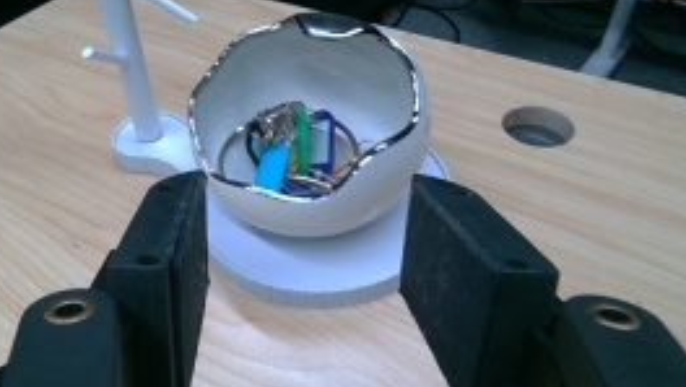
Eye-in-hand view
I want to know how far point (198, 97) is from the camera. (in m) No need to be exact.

0.32

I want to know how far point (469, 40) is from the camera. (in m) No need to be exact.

1.76

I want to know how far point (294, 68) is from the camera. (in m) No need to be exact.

0.37

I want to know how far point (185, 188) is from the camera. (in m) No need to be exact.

0.10

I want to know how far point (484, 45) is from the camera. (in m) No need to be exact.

1.74

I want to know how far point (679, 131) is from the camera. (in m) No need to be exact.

0.43

